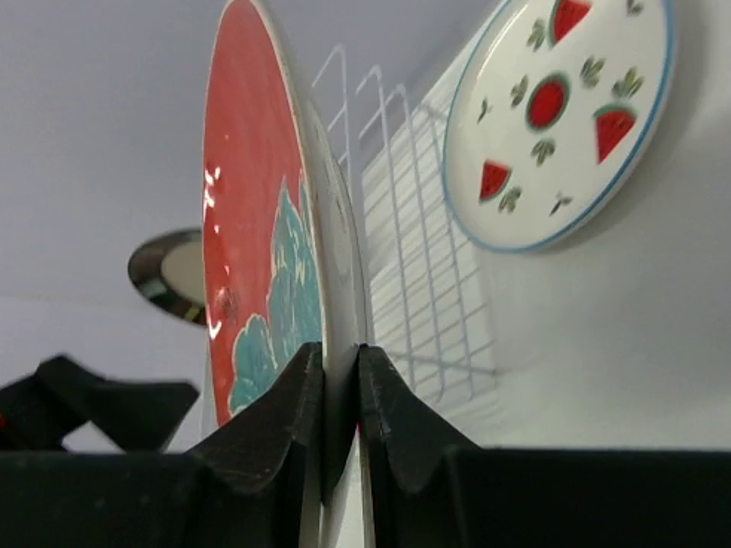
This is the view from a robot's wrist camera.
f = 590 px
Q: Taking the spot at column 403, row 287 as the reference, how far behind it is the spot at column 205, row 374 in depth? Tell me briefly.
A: 17.5 inches, approximately.
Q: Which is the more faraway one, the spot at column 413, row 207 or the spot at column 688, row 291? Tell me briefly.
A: Farther: the spot at column 413, row 207
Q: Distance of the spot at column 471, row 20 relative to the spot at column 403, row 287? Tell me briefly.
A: It's about 9.8 inches.
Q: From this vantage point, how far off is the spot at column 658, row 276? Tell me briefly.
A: That's 12.4 inches.
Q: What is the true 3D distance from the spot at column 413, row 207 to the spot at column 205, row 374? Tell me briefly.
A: Estimated: 22.7 inches.
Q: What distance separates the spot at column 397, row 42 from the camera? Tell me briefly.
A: About 21.9 inches.
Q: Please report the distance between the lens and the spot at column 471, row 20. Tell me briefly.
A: The depth is 20.9 inches.
